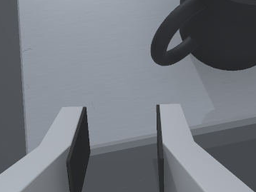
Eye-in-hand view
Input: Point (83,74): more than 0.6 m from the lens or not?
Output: no
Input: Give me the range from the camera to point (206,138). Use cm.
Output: Somewhere near 91.7 cm.
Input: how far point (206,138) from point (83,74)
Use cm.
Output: Just about 67.5 cm.
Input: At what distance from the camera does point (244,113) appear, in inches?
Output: Estimated at 10.6 in.
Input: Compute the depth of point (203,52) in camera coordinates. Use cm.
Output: 26.7 cm, roughly.
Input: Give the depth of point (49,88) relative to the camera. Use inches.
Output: The camera is 11.4 in from point (49,88).
